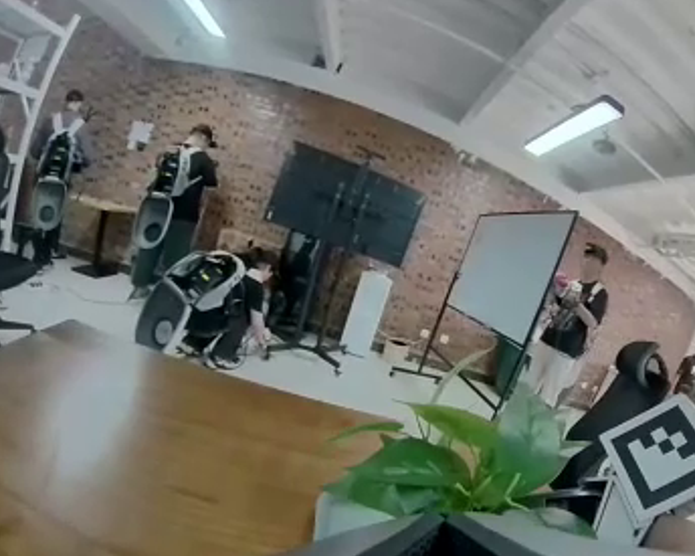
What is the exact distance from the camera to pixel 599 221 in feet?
10.64

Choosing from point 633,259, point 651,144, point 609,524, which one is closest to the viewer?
point 609,524

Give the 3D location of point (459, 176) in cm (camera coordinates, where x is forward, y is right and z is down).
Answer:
(333.8, 119.3, -118.9)

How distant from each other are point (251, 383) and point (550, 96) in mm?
3134

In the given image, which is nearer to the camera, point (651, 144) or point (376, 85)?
point (651, 144)

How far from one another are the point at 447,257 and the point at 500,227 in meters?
1.10

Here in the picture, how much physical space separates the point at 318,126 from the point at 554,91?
91.06 inches

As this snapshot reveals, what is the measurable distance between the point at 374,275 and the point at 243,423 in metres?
2.61

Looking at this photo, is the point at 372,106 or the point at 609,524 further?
the point at 372,106

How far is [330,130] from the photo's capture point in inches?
132.26

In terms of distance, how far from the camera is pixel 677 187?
2.04 metres

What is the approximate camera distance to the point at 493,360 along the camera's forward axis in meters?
3.32

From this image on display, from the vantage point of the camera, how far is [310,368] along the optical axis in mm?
2456

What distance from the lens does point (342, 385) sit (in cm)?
230.9

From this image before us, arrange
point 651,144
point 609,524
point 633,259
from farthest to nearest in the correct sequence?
1. point 633,259
2. point 651,144
3. point 609,524

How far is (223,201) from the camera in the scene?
11.318 feet

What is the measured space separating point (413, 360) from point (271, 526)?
132.13 inches

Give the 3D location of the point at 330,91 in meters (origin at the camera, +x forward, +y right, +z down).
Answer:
(3.332, -0.273, -2.010)

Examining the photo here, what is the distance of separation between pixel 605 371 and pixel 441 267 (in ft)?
9.68

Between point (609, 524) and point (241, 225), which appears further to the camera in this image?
point (241, 225)

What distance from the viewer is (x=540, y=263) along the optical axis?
1.67 metres

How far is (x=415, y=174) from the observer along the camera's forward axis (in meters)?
3.35

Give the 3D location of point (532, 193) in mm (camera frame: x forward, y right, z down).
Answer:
(3314, 2143, -1150)
